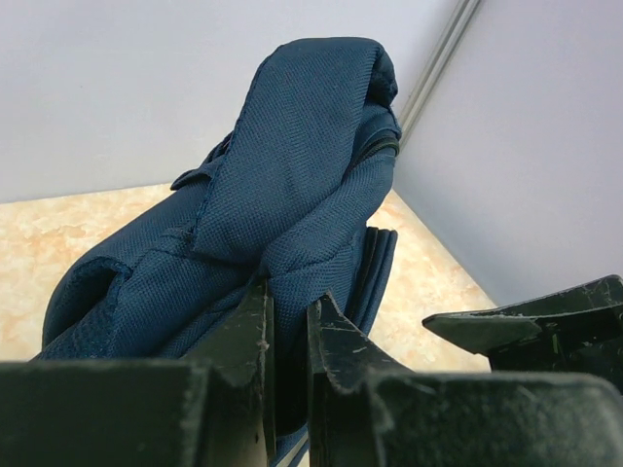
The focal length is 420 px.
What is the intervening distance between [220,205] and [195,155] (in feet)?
2.119

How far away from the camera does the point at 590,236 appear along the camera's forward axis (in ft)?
2.294

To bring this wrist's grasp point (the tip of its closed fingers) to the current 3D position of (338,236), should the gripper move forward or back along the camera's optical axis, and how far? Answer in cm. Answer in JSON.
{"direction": "back", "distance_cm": 2.3}

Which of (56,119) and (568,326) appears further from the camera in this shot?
(56,119)

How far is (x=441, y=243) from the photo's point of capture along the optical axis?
2.850ft

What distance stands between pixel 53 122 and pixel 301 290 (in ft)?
1.947

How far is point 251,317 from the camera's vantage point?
10.3 centimetres

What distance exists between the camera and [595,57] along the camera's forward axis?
0.651 m

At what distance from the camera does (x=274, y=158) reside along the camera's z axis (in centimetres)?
13.0

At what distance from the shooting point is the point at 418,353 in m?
0.656

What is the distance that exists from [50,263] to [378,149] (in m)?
0.574

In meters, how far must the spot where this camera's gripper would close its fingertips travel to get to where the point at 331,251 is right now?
0.031

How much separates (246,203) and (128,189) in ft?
2.135

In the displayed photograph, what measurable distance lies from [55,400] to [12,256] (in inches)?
25.61

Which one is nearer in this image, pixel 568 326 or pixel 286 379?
pixel 286 379

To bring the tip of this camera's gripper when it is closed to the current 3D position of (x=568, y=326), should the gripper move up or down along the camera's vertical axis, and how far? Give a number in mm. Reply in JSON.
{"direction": "down", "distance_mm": 40}

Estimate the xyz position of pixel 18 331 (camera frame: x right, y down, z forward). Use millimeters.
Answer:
(-354, 119, 488)

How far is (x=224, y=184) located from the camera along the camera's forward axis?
0.423 feet

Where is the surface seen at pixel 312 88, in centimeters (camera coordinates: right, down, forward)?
(0.0, -4.8, 13.8)

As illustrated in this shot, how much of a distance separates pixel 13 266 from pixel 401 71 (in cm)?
75.3

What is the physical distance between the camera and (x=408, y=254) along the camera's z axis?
812mm

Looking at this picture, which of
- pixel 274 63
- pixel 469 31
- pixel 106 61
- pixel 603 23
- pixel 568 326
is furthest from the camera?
pixel 469 31

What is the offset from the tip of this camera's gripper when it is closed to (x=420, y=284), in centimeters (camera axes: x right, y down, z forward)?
(20.1, 7.2, 61.6)

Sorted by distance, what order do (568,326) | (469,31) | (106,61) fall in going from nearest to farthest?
(568,326)
(106,61)
(469,31)

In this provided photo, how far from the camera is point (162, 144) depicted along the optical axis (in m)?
0.681

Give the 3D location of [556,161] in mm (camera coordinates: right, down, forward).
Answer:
(411, -122, 721)

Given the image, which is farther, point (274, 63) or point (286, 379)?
point (274, 63)
